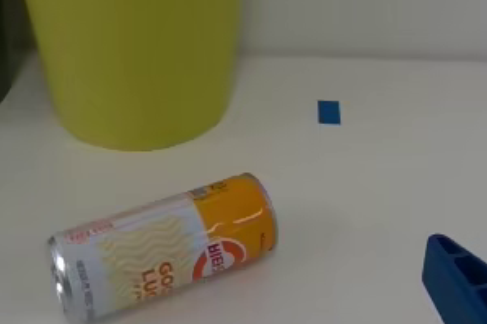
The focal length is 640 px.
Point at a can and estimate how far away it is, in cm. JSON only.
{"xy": [166, 246], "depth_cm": 36.7}
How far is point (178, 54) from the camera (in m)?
0.482
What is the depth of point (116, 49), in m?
0.469
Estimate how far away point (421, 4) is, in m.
0.621
